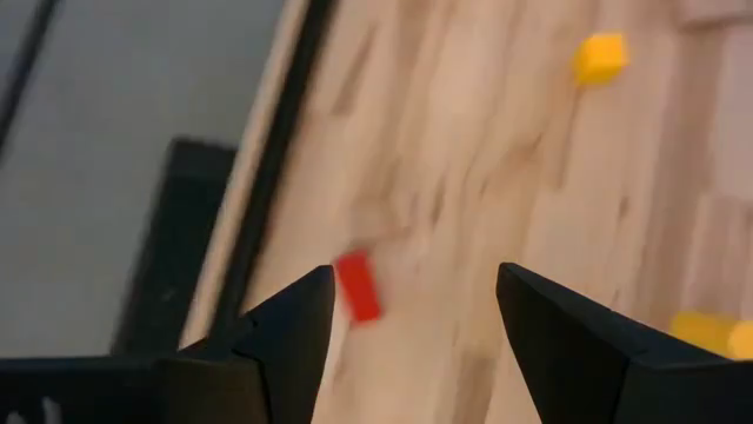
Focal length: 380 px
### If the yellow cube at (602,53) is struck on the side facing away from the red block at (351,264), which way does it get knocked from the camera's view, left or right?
left

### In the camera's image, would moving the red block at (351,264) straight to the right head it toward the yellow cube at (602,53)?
yes

